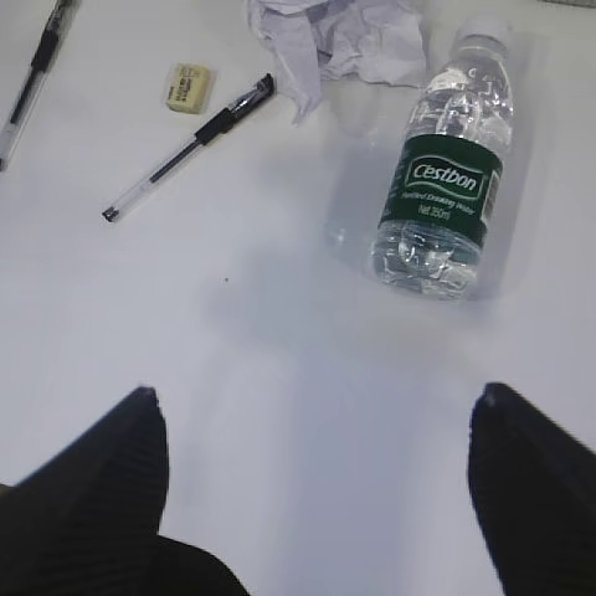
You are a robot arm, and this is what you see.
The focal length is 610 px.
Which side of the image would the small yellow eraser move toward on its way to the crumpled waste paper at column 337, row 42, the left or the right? right
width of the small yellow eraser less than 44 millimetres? yes
